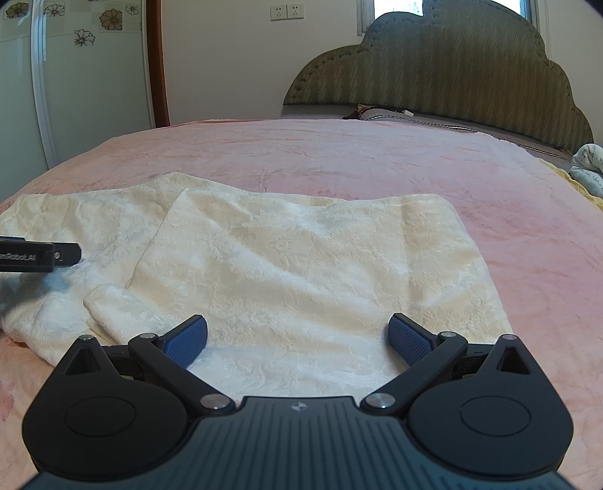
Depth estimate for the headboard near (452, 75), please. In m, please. 1.058 meters.
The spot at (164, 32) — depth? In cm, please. Around 112.2 centimeters.
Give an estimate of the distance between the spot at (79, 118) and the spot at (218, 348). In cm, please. About 130.6 centimeters, straight-line.
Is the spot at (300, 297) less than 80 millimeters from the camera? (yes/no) no
